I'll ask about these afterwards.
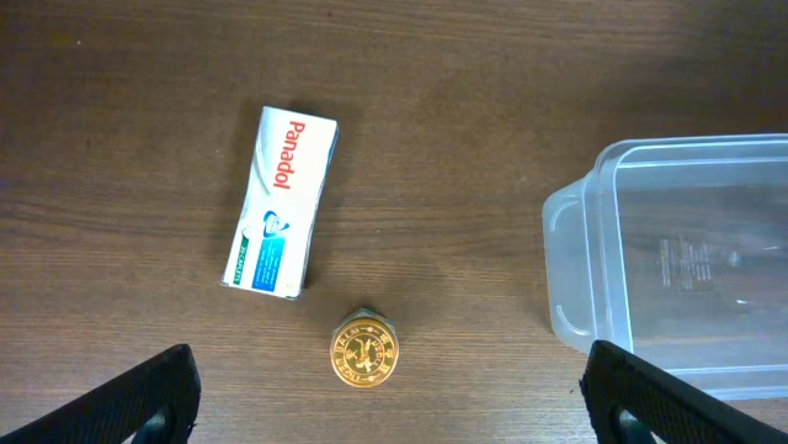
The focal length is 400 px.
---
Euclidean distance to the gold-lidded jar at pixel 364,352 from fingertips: 141 mm
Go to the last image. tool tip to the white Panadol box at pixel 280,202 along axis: 167 mm
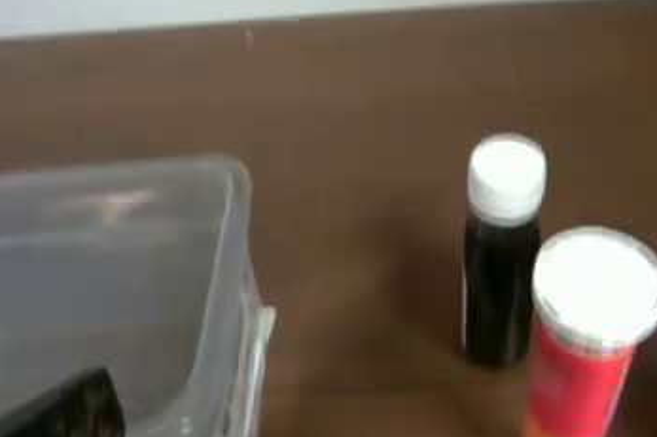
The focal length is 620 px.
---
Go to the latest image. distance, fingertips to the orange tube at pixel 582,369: 83 mm
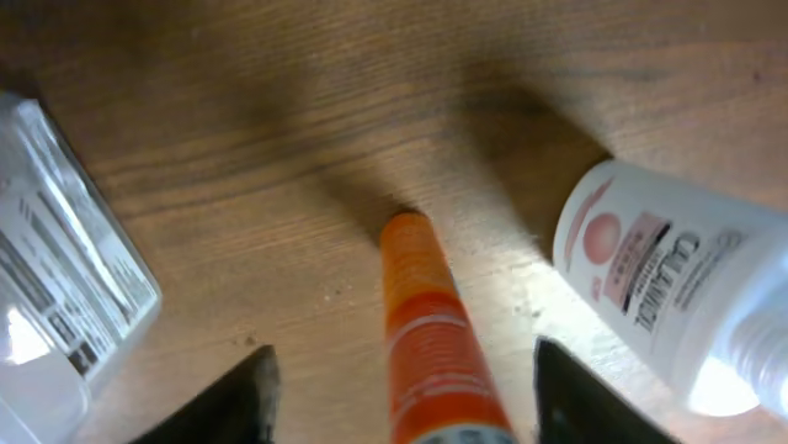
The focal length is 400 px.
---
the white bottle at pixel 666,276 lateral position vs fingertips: 88 mm right
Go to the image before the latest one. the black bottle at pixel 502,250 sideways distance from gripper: 34 mm right
